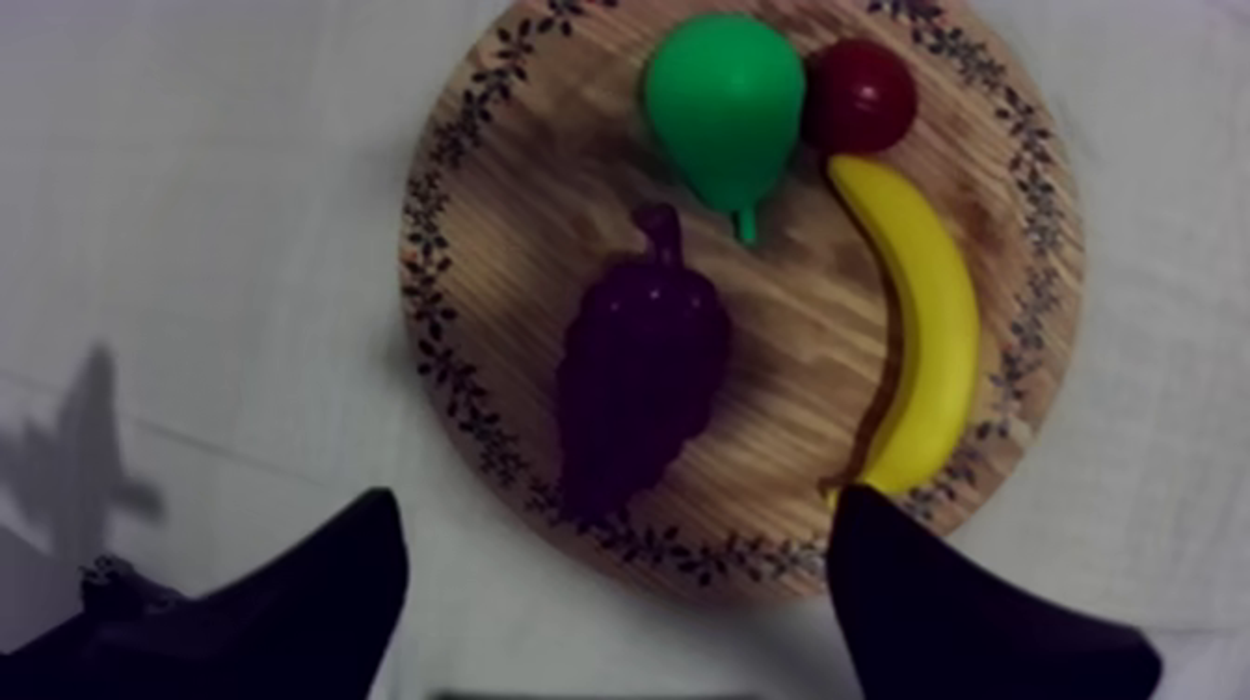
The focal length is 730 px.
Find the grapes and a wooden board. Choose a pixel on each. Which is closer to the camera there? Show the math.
Grapes: pixel (642, 382), depth ≈ 27.0 cm
Wooden board: pixel (505, 175), depth ≈ 30.8 cm
Depths: 27.0 < 30.8
Closer: grapes
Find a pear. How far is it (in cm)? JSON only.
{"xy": [722, 95], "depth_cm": 24.8}
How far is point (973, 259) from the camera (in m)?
0.28
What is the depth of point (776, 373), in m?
0.31
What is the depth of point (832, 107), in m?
0.26
